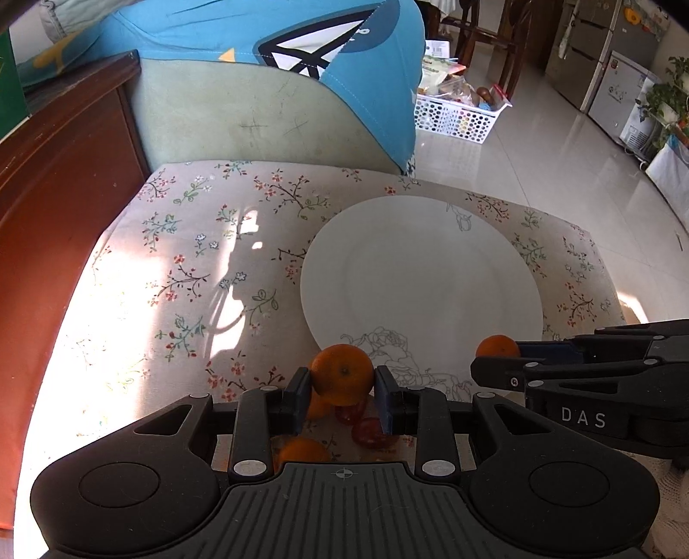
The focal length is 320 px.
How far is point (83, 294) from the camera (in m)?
0.230
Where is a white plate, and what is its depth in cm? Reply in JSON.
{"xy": [410, 280], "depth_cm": 26.2}
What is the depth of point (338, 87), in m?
0.255
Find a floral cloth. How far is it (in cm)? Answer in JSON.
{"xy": [185, 301], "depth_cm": 24.0}
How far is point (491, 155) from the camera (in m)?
1.066
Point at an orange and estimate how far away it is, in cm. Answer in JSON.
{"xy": [340, 371], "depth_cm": 14.3}
